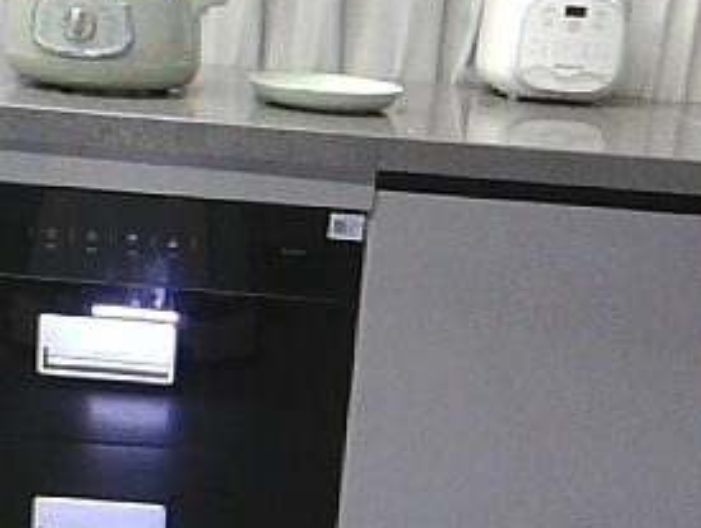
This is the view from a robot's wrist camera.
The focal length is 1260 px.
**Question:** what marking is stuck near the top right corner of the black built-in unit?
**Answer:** a small whitish label with a dark square print

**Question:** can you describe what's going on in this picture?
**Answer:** it's a kitchen counter with a pale green appliance on the left, a shallow light green dish in the middle and a white appliance with a small dark display on the right. below the counter there's a glossy black built-in unit with shiny handles next to a plain grey panel. pale curtain-like folds hang behind the counter.

**Question:** Which is closer to where the photo was taken from, the pot @ (98,36) or the surface at (666,77)?
**Answer:** The pot @ (98,36)

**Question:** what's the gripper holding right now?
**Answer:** nothing, no gripper is visible in the shot

